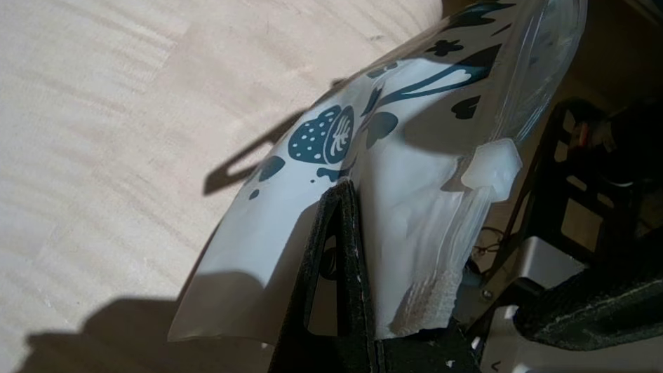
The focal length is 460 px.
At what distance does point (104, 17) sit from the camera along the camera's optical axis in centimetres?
21.5

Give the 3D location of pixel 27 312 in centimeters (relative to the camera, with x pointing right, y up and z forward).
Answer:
(-11.7, -4.8, 16.9)

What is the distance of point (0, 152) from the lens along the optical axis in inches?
7.14

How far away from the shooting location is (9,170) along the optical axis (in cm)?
18.1

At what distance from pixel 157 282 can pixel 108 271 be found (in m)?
0.020

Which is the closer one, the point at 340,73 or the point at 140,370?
the point at 140,370

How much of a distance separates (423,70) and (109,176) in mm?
141

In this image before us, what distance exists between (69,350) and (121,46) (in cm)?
13.6

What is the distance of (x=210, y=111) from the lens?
0.729 feet

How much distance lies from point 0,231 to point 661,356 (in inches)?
15.23

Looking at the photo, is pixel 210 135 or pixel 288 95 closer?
pixel 210 135

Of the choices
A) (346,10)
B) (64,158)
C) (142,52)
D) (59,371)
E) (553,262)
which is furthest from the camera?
(553,262)

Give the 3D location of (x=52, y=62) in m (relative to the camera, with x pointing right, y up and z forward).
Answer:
(-0.123, 0.055, 0.200)

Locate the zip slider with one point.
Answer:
(492, 165)

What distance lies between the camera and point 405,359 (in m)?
0.073

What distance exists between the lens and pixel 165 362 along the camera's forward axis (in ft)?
0.599

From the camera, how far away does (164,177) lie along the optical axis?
0.204 meters

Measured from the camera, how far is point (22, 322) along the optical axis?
167 millimetres
